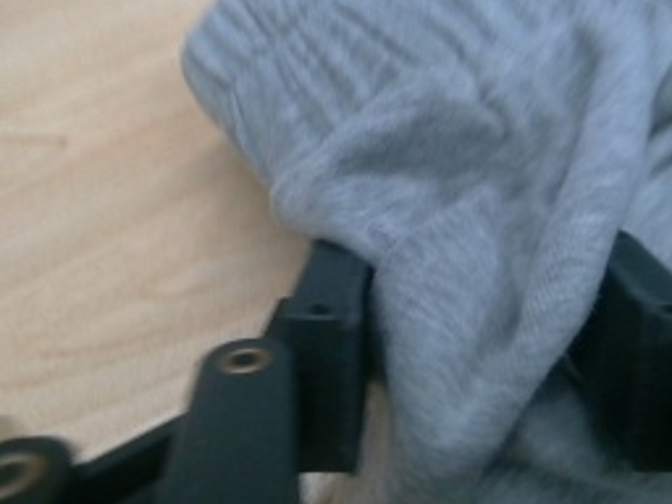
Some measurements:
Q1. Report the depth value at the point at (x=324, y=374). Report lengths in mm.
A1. 75 millimetres

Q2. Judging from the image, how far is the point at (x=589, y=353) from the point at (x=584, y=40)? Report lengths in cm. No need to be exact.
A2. 7 centimetres

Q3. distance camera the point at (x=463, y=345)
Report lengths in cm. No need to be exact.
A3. 8 centimetres

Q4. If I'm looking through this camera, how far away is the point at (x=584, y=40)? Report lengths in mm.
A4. 110 millimetres

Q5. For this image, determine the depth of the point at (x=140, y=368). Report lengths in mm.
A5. 123 millimetres

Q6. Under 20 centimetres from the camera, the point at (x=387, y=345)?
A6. yes

